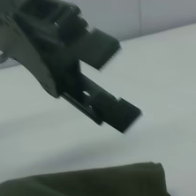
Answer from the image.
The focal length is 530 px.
Measured from the camera, the spot at column 183, row 160 is 22.7 inches away.
The spot at column 123, row 145 lies at a distance from the spot at column 183, row 6 of about 25.5 inches.
The z-distance from the camera to the spot at column 169, row 65 is 36.5 inches.
The estimated depth of the spot at column 169, row 130 from the camera is 25.8 inches.
The camera sees the spot at column 86, row 128 at a depth of 26.8 inches.
